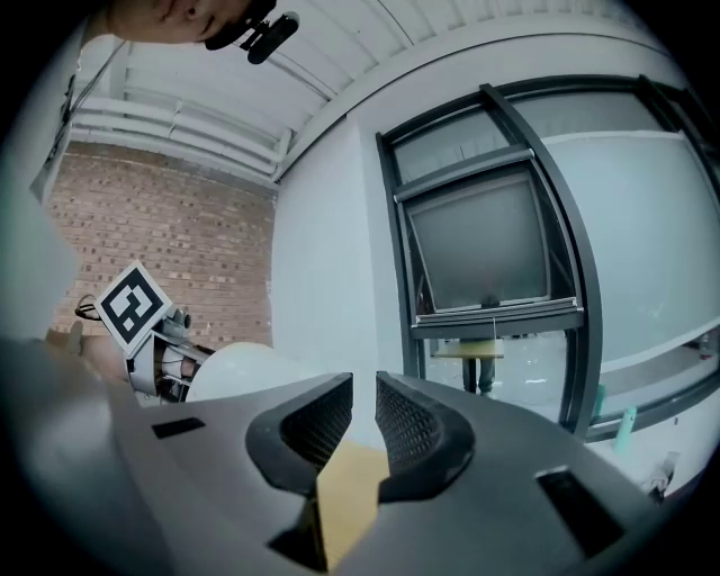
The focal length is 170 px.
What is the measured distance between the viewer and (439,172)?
2.659 ft

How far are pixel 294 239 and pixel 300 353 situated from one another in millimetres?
838

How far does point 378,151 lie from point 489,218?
2.963ft

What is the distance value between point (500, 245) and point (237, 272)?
185.0 centimetres

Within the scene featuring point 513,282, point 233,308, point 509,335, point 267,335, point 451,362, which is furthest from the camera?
point 267,335

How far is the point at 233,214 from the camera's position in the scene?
1226 mm

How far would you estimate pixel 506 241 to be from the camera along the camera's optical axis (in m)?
0.748

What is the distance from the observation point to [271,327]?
138.6 cm

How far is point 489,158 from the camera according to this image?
0.631 metres

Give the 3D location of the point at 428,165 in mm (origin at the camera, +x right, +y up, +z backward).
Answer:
(489, 904, -1045)

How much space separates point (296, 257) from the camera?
117.6 cm

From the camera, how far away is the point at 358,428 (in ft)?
2.304

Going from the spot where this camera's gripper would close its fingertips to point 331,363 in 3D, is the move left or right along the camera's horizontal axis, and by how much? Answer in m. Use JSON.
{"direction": "left", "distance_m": 0.152}

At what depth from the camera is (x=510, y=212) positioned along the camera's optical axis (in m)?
0.706

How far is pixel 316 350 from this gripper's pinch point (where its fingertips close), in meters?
0.928

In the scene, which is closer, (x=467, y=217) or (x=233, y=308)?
(x=467, y=217)

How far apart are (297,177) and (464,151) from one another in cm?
136.9

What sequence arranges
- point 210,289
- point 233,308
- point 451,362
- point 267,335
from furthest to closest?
point 267,335 > point 233,308 > point 210,289 > point 451,362

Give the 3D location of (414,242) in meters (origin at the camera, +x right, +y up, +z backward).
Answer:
(0.333, 0.292, -1.019)

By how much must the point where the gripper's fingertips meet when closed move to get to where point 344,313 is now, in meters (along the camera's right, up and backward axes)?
(-0.073, -0.064, -0.709)

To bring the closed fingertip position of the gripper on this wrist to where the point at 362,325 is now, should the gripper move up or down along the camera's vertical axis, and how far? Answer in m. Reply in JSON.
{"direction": "down", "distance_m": 0.108}

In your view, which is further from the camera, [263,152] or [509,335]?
[263,152]

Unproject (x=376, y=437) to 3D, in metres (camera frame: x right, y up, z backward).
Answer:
(0.068, -0.675, -0.632)

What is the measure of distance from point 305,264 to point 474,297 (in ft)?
3.517

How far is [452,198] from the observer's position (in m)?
0.868

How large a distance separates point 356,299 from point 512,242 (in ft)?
2.946

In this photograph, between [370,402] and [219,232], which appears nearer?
[370,402]
